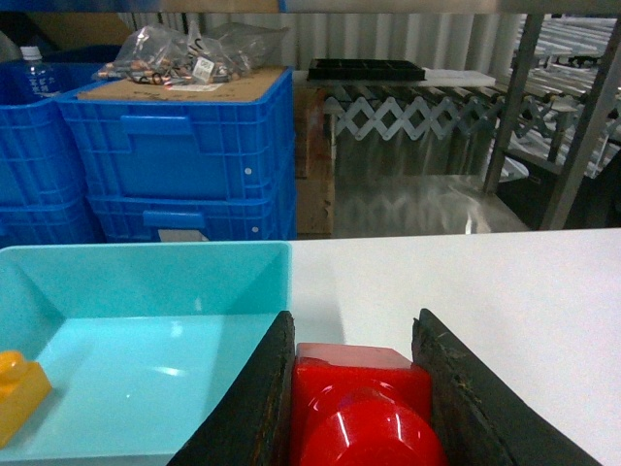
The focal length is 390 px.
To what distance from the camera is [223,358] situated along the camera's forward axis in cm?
42.0

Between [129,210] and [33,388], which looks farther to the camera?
[129,210]

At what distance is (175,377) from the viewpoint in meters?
0.402

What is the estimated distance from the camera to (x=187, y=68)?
2.482 ft

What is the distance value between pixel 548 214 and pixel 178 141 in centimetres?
97.0

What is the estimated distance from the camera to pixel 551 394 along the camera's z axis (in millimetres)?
401

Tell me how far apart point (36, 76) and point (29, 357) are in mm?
687

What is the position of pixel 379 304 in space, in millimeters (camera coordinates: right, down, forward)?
(84, 81, 509)

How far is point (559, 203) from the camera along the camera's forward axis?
1024 mm

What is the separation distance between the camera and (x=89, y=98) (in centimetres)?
60.3

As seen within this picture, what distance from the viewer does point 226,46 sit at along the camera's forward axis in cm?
80.4

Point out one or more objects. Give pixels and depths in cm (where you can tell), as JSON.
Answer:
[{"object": "red block", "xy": [360, 407], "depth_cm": 7.1}, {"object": "blue box", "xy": [145, 248]}, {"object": "shelf", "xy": [514, 97], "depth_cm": 123.3}, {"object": "folding lattice barrier", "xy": [417, 122], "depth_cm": 152.0}]

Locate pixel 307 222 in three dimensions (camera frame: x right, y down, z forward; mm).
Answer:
(-25, -57, 1142)

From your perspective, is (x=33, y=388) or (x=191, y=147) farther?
(x=191, y=147)

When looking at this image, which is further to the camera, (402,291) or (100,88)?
(100,88)

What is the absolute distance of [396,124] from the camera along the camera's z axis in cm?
150.2

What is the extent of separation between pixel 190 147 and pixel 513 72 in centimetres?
109.1

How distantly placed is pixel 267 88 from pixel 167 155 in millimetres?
223
